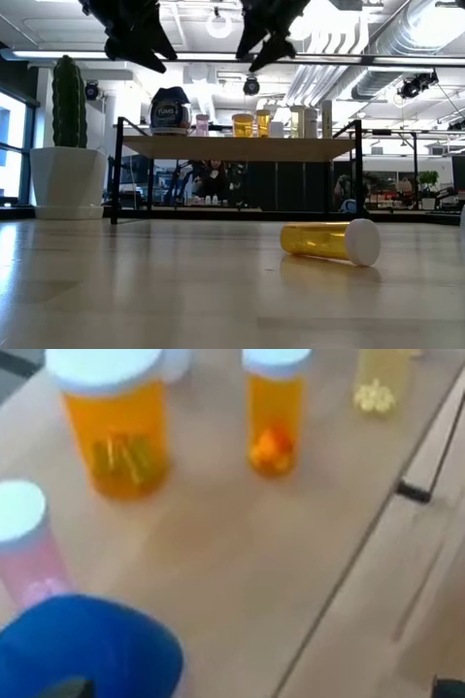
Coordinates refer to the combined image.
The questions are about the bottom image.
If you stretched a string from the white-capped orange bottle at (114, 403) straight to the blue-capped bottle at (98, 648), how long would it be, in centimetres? Around 14.0 cm
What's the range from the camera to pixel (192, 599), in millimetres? Around 257 mm
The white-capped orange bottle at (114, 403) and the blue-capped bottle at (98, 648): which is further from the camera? The white-capped orange bottle
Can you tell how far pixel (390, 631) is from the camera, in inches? Around 16.3 in
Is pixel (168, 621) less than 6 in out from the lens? No
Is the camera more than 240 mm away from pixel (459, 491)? Yes
